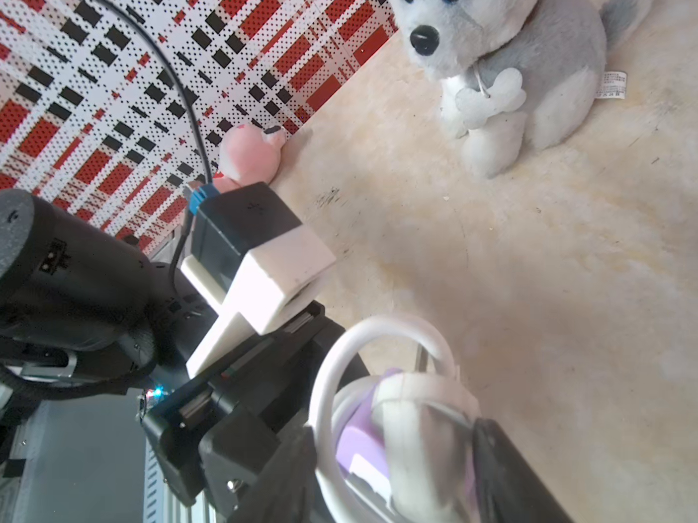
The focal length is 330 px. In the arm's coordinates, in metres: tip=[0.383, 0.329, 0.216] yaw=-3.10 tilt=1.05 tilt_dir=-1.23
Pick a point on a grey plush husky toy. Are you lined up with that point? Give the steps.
Grey plush husky toy: at (507, 35)
Going straight down, the gripper lands at: (515, 462)
Offset right in the image ≈ 0.060 m (measured parallel to the ground, though from here the point appears left of the landing spot)
Offset up in the image ≈ 0.242 m
Image right, in the arm's axes = (cos(yaw), sin(yaw)) = (cos(-3.10), sin(-3.10)) = (-0.999, -0.042)
Image up, in the arm's axes = (-sin(yaw), cos(yaw)) = (0.042, -0.999)
Move = offset right · image right + offset up · image up = 0.060 · (-0.999, -0.042) + 0.242 · (0.042, -0.999) = (-0.050, -0.244) m
Goal = tip + move = (0.383, 0.329) + (-0.050, -0.244) = (0.333, 0.085) m
Length of the move = √((-0.050)² + (-0.244)²) = 0.249 m
Lined up (within 0.02 m)? 0.249 ≥ 0.02, so no
